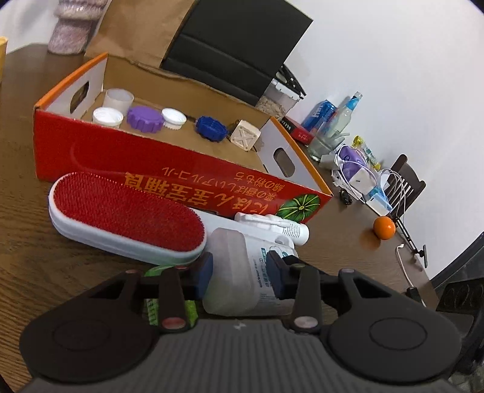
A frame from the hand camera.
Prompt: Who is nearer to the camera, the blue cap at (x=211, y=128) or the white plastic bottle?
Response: The white plastic bottle.

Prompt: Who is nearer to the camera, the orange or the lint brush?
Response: The lint brush.

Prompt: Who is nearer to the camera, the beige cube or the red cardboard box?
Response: The red cardboard box.

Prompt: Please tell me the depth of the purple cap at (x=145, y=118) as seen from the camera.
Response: 268 millimeters.

